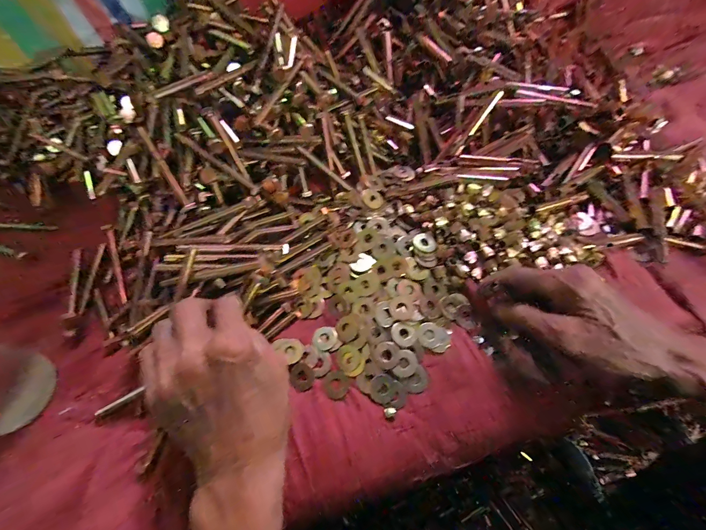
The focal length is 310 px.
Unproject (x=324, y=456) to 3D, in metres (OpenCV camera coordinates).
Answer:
(-0.025, 0.166, 0.270)

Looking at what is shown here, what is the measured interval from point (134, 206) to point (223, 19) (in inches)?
9.87

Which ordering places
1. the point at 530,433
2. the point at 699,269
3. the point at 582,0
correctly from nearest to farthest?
the point at 530,433 < the point at 699,269 < the point at 582,0

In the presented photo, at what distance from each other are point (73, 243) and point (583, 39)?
32.42 inches

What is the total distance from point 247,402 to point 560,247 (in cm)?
34.0

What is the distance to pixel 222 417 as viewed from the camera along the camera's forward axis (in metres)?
0.200

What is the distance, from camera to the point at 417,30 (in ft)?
1.337

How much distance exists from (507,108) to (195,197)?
0.381m

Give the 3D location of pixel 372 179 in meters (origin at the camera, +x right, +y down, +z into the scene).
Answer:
(0.024, -0.107, 0.392)

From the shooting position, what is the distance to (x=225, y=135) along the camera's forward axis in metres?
0.344

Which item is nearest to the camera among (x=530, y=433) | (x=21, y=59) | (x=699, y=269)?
(x=530, y=433)

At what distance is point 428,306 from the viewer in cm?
31.9

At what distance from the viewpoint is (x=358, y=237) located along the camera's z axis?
0.343 meters

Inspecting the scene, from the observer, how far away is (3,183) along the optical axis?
0.404m

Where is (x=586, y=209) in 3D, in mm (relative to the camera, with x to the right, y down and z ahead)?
(280, -67, 375)

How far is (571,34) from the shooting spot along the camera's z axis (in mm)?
523

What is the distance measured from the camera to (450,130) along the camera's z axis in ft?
1.287

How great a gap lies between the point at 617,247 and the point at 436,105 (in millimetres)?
267

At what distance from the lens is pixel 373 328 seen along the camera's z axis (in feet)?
1.014

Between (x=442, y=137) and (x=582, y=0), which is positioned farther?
(x=582, y=0)

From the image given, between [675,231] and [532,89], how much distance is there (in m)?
0.224

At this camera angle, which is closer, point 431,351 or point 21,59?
point 431,351

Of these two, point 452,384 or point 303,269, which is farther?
point 303,269
